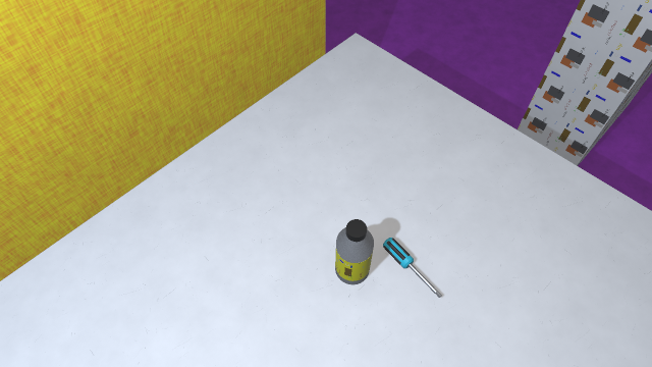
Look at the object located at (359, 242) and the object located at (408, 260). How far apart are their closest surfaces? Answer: 0.034 meters
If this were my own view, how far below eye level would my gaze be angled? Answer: 55°
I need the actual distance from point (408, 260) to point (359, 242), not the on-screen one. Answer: 0.130 meters
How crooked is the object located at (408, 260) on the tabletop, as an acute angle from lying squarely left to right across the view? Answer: 52°
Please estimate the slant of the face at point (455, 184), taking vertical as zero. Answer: 90°
